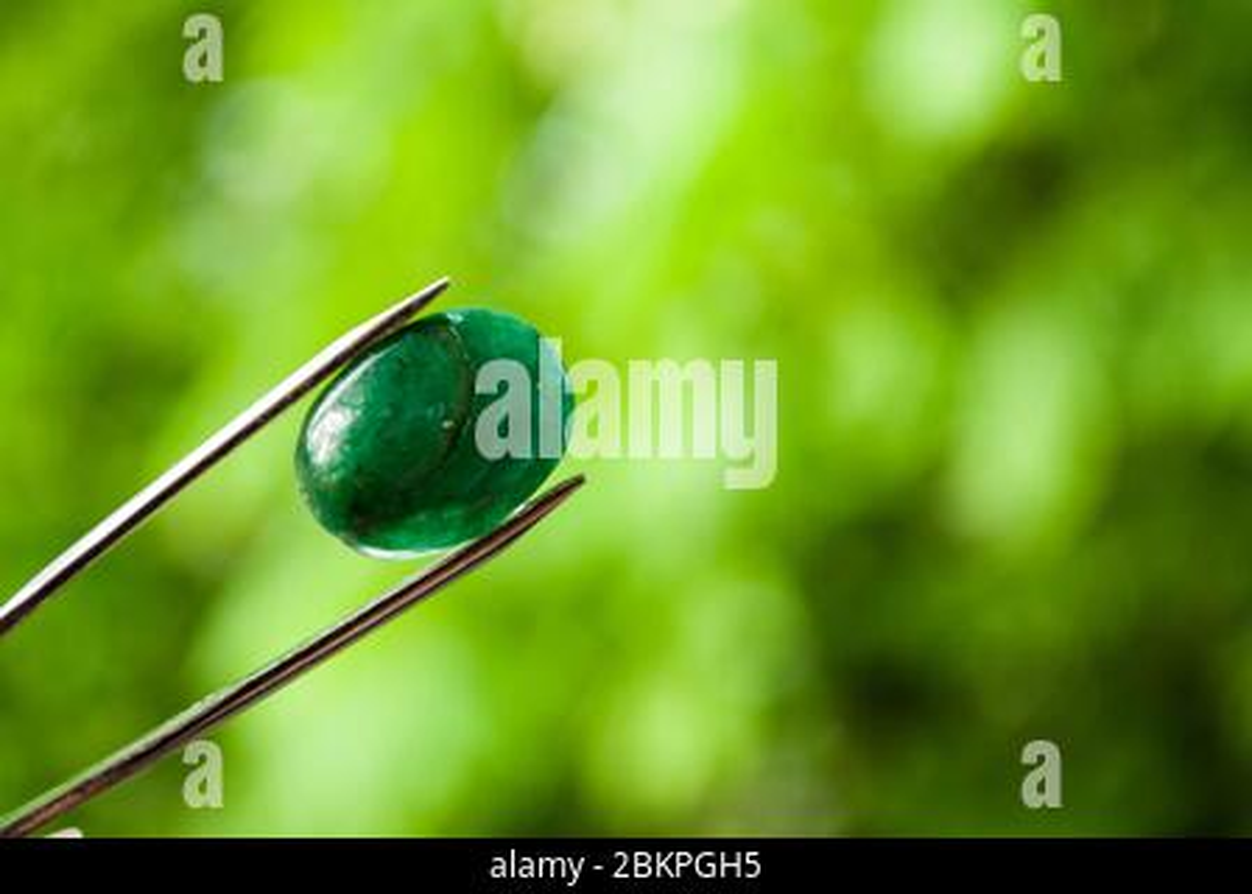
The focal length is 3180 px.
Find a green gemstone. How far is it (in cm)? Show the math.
Location: (434, 434)
Endpoints: (314, 515), (554, 353)
Size in pixels = sqrt((554 - 314)^2 + (515 - 353)^2) = 290 px
Actual size ≈ 1.4 cm
Distance = focal length * actual size / size in pixels = 3180 * 1.4 / 290 = 15.4 cm
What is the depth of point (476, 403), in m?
0.147
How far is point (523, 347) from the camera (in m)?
0.148
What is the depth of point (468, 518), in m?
0.150
